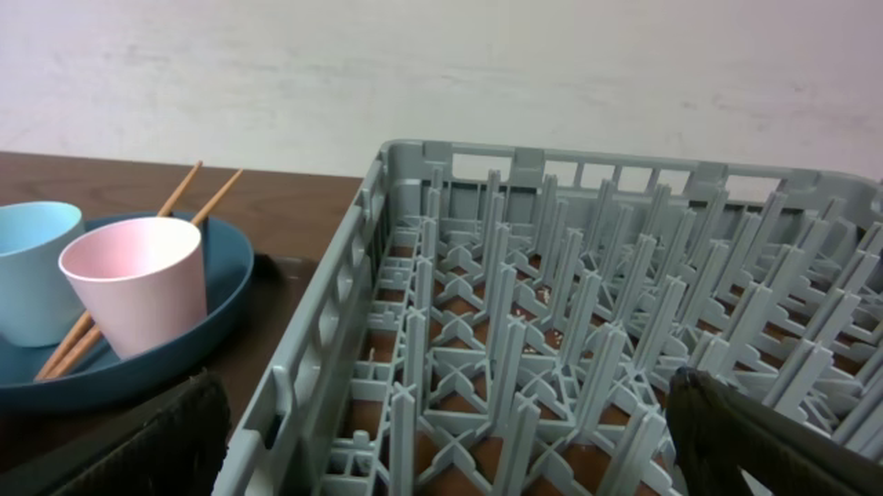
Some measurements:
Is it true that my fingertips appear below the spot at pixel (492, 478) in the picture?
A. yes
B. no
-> B
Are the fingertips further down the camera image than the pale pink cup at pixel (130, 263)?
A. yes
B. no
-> A
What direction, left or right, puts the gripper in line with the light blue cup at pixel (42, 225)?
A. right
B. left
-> B
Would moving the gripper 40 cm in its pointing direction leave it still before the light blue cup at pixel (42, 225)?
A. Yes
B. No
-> B
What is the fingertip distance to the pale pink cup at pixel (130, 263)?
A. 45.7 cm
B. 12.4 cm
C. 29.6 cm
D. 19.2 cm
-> C
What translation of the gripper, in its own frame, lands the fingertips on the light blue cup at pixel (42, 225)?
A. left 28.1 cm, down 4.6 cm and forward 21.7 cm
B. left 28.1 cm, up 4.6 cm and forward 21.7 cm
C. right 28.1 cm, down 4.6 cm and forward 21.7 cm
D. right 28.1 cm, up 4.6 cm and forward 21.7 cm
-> A
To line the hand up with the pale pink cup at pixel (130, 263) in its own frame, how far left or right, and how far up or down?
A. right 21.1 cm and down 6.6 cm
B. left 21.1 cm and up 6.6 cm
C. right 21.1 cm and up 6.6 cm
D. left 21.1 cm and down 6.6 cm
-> D
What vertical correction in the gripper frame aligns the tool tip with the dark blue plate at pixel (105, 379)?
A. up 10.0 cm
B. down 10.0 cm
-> B
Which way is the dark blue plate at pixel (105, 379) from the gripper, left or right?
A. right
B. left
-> B
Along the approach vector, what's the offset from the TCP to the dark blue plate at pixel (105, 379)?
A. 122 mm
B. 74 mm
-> A
